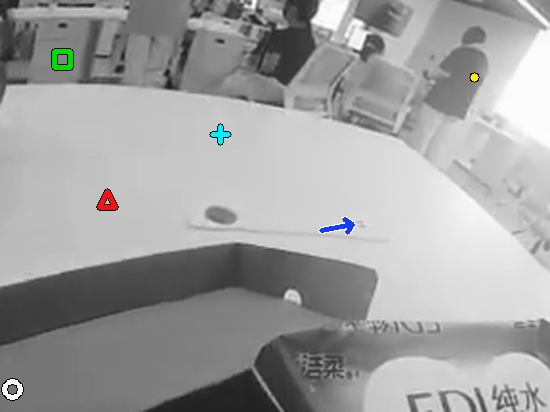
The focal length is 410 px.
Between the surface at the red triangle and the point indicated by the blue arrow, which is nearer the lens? surface at the red triangle
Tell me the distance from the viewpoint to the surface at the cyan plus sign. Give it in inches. 29.5
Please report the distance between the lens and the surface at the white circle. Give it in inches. 6.7
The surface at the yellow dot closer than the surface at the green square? Nope
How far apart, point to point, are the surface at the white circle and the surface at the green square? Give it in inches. 117.9
